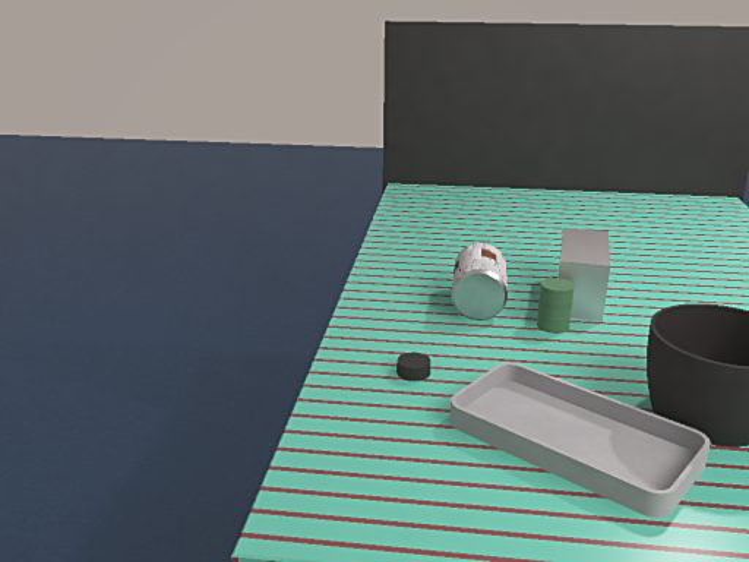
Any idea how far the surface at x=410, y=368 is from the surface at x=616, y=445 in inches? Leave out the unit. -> 9.3
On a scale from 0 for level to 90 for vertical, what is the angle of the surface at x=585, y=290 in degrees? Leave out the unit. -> 90
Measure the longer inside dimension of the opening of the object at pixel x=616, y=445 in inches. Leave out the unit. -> 8.8
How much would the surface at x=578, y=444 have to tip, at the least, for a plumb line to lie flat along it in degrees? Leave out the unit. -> 90
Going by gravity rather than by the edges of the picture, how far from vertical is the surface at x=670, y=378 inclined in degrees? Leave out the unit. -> 5
